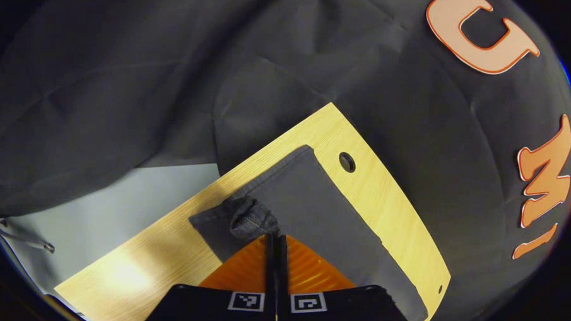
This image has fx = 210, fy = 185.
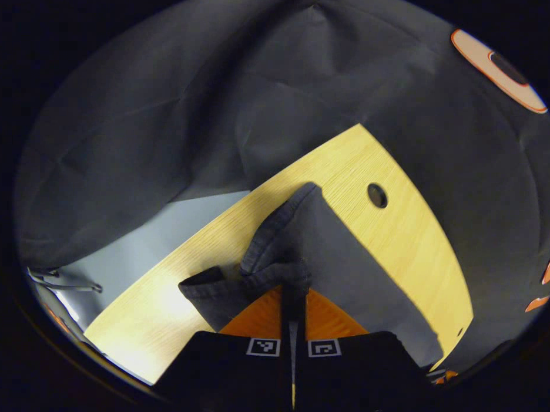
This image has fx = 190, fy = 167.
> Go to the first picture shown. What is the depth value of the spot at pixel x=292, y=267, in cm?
9.7
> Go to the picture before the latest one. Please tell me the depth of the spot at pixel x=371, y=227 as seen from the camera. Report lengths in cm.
41.7
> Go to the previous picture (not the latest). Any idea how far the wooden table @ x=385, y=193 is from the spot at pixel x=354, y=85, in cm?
34.2
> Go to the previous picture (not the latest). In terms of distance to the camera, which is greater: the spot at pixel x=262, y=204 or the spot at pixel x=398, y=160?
spot at pixel x=398, y=160
